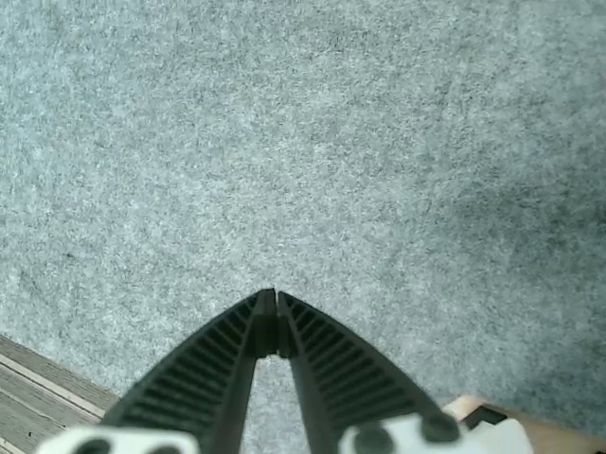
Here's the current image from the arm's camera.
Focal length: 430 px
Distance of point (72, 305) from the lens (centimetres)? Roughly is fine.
30 centimetres

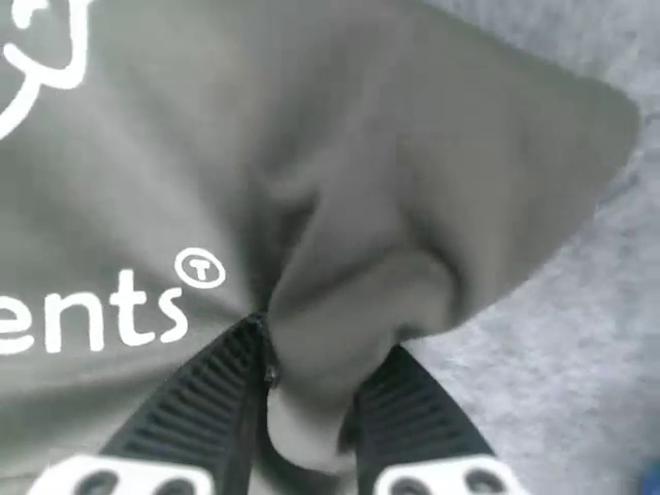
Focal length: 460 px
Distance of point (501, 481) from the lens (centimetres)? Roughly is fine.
8 centimetres

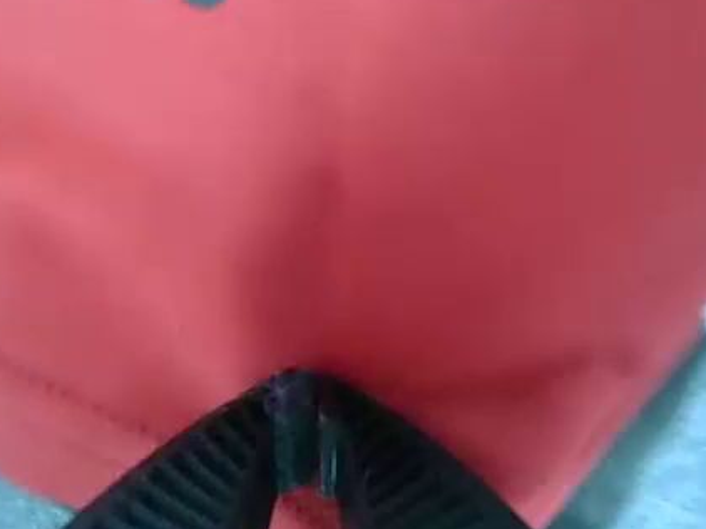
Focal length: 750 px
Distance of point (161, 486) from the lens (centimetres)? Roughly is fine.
10 centimetres

